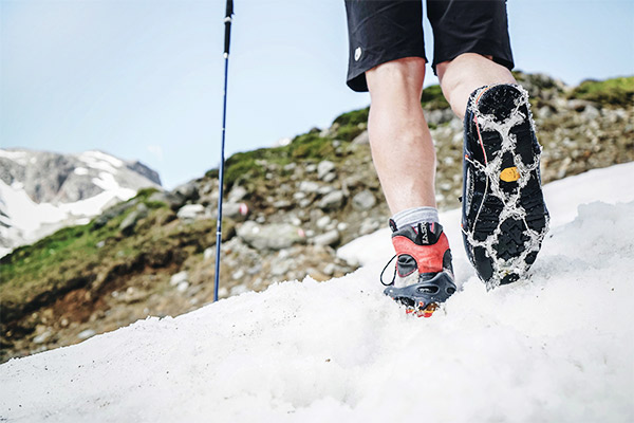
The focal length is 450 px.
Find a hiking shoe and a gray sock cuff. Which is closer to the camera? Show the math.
Hiking shoe: pixel (502, 184), depth ~ 64.2 cm
Gray sock cuff: pixel (415, 216), depth ~ 75.6 cm
Comparison: 64.2 < 75.6
Closer to the camera: hiking shoe
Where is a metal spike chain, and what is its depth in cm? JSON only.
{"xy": [497, 191], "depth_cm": 64.5}
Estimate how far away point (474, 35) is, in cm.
78.5
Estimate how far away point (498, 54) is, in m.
0.79
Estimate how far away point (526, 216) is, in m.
0.65
